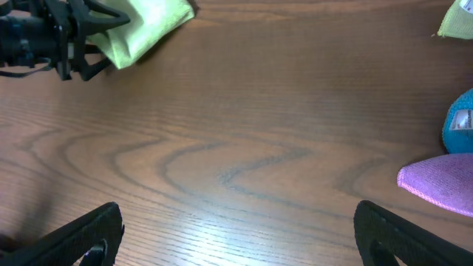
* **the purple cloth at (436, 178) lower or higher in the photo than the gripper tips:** higher
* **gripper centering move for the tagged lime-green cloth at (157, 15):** 11.9cm to the left and 8.1cm up
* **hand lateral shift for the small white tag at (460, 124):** 21.8cm to the right
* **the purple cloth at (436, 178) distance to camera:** 21.9cm
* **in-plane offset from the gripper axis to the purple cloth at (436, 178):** 18.6cm to the right and 5.9cm down
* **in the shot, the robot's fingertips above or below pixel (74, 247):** above
